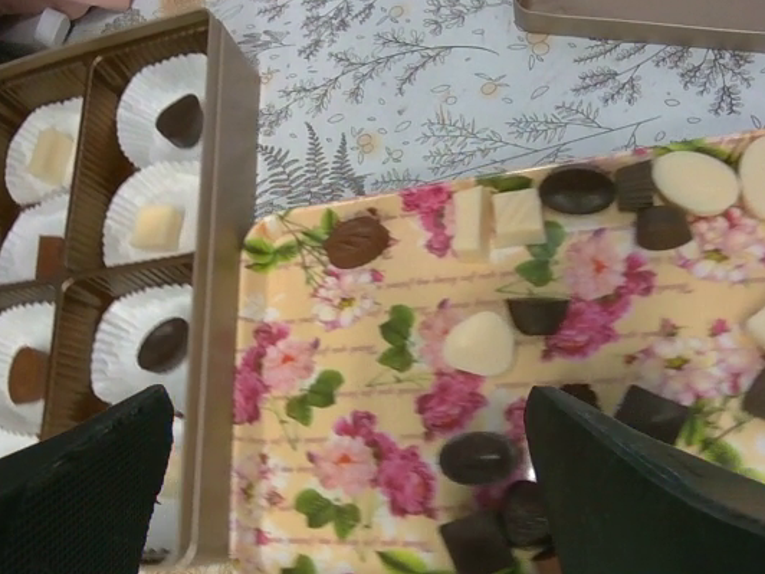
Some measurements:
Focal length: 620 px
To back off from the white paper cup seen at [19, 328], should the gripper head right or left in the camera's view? Right
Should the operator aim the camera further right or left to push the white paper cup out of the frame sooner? Right
